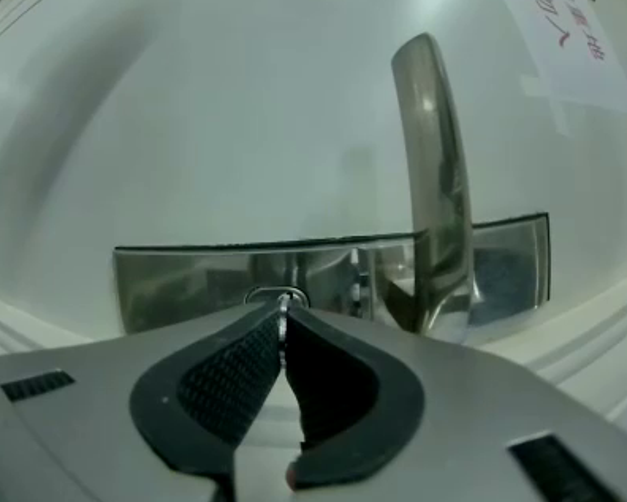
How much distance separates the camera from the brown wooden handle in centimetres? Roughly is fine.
brown wooden handle not visible
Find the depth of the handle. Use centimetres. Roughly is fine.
8 centimeters
